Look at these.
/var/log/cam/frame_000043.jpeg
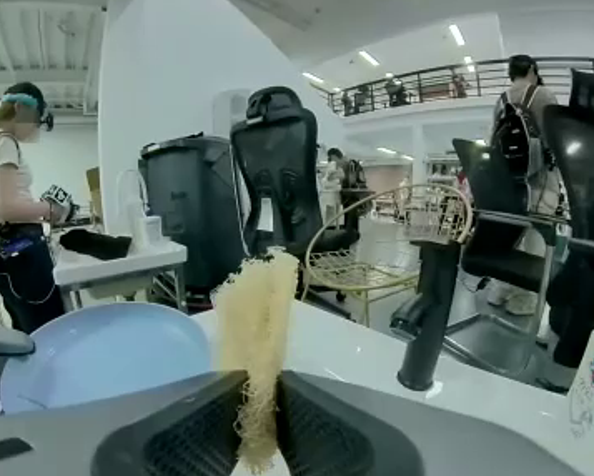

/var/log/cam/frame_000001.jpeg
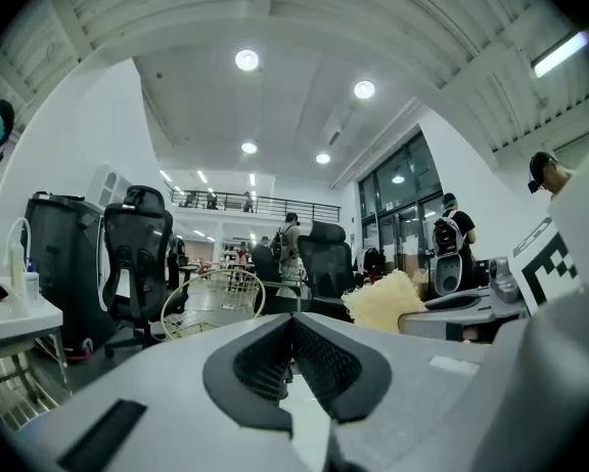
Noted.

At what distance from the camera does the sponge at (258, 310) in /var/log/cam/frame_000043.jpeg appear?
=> approximately 0.11 m
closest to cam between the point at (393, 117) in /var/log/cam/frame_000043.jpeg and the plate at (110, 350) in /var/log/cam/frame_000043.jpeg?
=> the plate at (110, 350) in /var/log/cam/frame_000043.jpeg
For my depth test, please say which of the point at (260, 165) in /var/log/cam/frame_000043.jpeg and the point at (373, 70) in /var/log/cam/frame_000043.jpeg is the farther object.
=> the point at (373, 70) in /var/log/cam/frame_000043.jpeg
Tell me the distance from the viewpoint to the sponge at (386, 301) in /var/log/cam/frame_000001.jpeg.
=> approximately 0.16 m
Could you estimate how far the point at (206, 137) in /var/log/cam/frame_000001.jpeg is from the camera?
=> approximately 4.90 m
